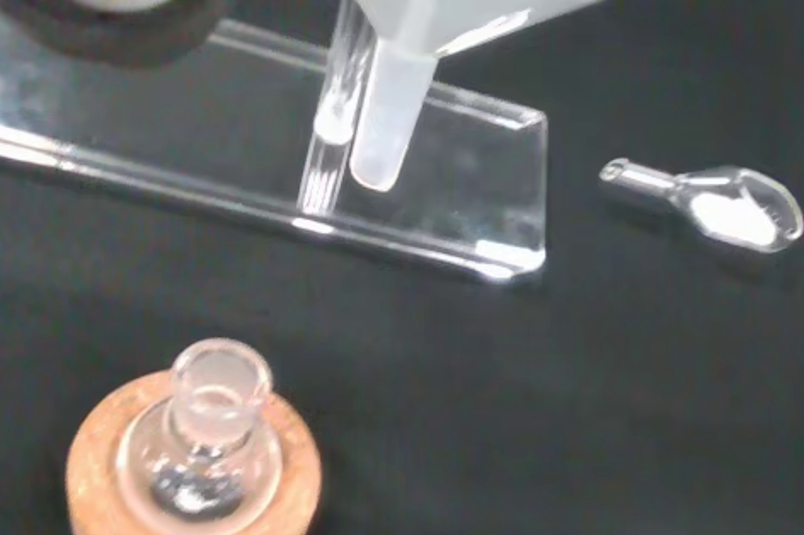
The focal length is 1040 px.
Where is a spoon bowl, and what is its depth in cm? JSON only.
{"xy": [728, 203], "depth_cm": 52.1}
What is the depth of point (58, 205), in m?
0.41
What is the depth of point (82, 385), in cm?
37.5
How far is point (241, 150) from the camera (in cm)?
44.5
